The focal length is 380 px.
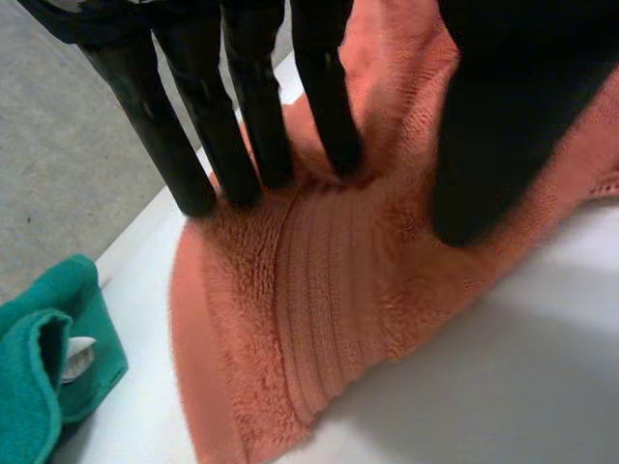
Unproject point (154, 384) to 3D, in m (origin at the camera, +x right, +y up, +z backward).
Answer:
(-0.089, -0.085, -0.215)

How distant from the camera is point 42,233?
51.8 cm

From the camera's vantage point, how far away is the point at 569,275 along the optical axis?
12.4 cm

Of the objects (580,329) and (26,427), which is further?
(26,427)

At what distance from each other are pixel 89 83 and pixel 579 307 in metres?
0.61

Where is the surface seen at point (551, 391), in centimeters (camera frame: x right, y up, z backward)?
(6.7, -4.4, -10.5)

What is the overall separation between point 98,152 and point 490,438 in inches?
23.21

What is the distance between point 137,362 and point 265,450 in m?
0.15

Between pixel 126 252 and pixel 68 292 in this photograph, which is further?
pixel 126 252

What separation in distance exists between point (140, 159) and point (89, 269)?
0.815ft

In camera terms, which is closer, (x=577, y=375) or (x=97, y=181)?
(x=577, y=375)

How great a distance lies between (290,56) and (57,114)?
36.9cm

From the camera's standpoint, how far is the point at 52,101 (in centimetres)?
50.4

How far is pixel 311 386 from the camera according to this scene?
13.1cm

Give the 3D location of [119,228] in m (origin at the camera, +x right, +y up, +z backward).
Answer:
(-0.288, 0.010, -0.570)

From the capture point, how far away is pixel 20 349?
0.714 ft

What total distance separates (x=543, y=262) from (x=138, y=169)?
570mm

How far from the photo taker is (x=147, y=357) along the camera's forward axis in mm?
240

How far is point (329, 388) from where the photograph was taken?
131mm

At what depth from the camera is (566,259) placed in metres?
0.13

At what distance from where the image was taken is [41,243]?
51.9cm

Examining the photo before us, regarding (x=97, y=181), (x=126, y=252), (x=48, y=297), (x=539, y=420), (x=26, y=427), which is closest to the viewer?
(x=539, y=420)

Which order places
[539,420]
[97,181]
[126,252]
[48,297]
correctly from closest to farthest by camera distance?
[539,420], [48,297], [126,252], [97,181]
